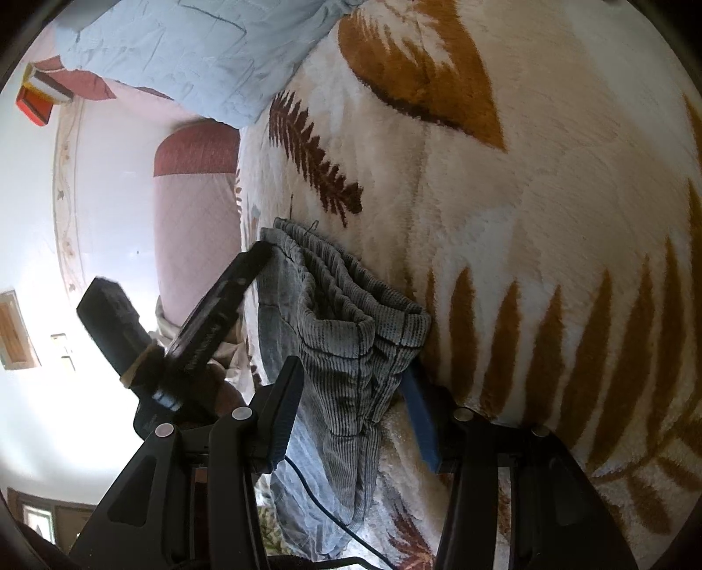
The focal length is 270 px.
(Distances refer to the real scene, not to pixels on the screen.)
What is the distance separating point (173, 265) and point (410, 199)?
1.768 ft

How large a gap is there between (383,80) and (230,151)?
1.382ft

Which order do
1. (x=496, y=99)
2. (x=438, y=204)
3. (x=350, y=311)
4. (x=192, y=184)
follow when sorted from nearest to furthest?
(x=496, y=99) < (x=438, y=204) < (x=350, y=311) < (x=192, y=184)

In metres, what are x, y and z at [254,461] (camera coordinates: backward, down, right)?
(-0.064, 0.050, -0.028)

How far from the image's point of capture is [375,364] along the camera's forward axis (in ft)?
0.380

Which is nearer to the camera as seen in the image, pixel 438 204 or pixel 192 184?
pixel 438 204

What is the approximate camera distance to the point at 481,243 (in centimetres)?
8.1

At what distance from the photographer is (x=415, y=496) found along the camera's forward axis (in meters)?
0.112

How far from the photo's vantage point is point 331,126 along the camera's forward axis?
0.152 metres

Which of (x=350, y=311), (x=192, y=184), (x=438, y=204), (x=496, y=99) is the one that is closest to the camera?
(x=496, y=99)

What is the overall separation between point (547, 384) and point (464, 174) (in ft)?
0.245

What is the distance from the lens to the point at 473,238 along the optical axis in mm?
83

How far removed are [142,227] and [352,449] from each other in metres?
0.816

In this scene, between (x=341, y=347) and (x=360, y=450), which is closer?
(x=341, y=347)

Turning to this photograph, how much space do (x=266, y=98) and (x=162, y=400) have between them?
0.315 meters

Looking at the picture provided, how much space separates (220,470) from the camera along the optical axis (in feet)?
0.172

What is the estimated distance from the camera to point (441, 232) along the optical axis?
3.75 inches

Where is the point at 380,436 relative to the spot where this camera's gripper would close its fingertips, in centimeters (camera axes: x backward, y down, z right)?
(-0.4, 4.3, 1.7)

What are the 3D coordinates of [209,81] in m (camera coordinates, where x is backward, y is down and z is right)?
(-0.207, -0.244, -0.161)

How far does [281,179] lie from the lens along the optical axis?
9.29 inches

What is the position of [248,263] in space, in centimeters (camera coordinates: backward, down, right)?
(-19.4, -2.2, -7.6)

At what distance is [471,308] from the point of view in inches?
3.43

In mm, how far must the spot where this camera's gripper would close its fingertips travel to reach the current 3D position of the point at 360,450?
53

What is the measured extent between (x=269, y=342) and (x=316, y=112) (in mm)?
195

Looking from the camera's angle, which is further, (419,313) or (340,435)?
(340,435)

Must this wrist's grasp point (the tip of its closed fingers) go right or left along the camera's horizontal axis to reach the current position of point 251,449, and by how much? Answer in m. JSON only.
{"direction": "left", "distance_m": 0.030}

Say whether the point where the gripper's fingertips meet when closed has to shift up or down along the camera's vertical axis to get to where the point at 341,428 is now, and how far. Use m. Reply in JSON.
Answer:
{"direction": "down", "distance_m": 0.033}
